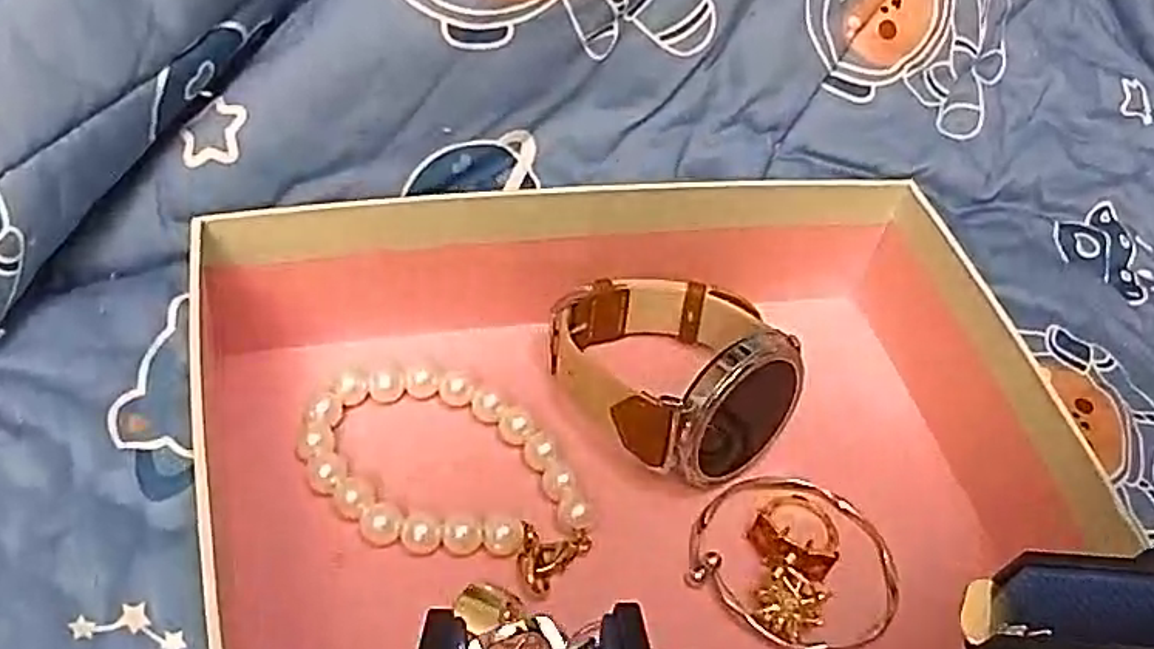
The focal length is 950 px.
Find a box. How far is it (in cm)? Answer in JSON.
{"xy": [930, 419], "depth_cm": 26.0}
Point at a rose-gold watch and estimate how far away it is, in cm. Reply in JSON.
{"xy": [708, 433], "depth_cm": 21.8}
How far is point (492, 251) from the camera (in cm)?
23.8
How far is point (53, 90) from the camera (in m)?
0.201
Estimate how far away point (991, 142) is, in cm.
33.4
